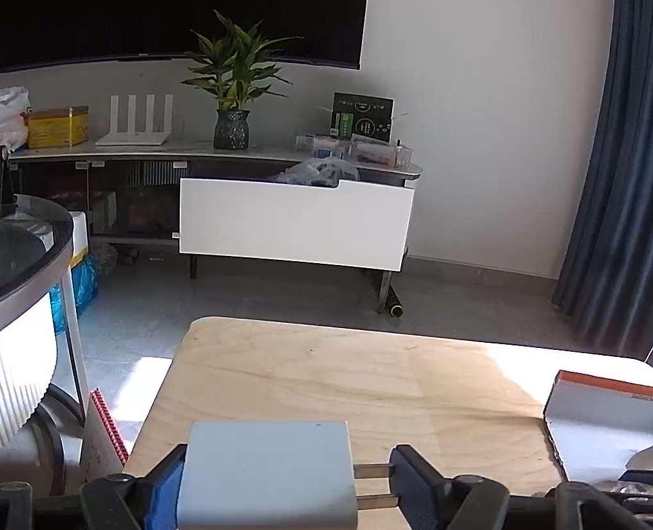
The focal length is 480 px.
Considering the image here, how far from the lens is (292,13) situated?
137.5 cm

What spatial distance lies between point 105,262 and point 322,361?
122.3cm

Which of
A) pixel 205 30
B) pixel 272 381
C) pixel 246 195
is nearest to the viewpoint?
pixel 272 381

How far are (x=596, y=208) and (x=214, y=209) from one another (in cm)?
122.7

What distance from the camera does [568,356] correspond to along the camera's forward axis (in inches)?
20.22

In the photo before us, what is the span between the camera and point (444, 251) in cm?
173.4

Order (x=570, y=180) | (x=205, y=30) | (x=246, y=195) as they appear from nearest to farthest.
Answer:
(x=246, y=195)
(x=205, y=30)
(x=570, y=180)

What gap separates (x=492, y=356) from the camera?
1.604 ft

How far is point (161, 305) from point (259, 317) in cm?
28.4

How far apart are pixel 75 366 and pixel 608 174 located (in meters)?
1.609

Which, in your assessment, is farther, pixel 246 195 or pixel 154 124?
pixel 154 124

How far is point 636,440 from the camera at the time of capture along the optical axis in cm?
36.3

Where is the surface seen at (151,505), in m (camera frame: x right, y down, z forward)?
(-0.039, 0.053, 0.093)

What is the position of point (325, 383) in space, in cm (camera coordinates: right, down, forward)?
(-0.1, 10.1, 40.8)

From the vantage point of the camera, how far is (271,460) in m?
0.124

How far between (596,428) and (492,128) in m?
1.372

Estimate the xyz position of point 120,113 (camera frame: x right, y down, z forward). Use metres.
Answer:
(-0.663, -0.526, 1.448)

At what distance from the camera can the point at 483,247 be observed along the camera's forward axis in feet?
5.657

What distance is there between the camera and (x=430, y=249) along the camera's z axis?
1.730 meters

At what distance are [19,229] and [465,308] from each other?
134.5cm

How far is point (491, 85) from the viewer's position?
1.504m

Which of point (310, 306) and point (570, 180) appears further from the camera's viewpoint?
point (570, 180)

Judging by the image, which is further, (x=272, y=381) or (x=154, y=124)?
(x=154, y=124)
